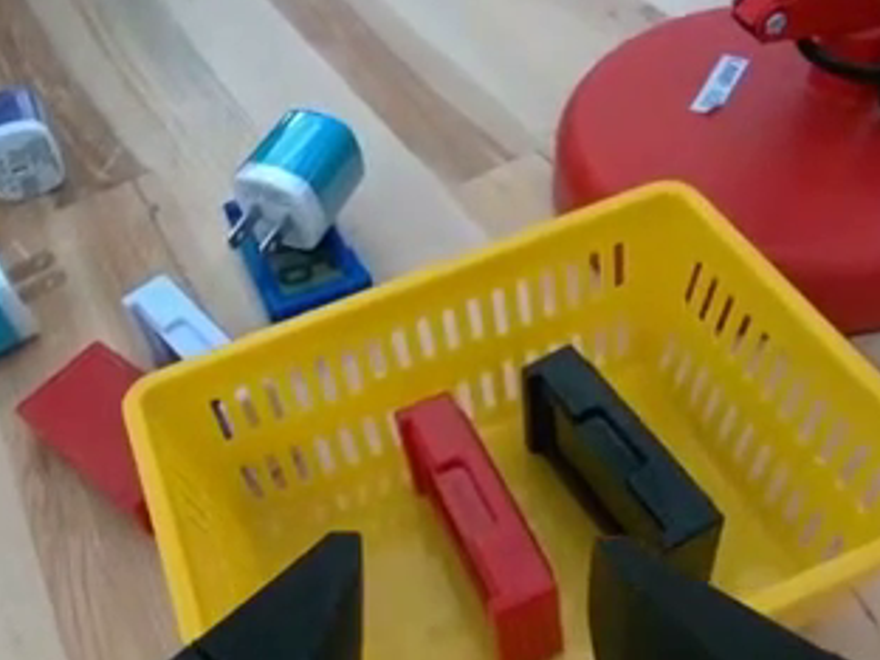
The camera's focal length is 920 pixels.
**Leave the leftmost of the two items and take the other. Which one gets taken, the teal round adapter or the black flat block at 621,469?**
the black flat block

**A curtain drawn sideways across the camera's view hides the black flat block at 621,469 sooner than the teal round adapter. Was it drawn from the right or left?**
right

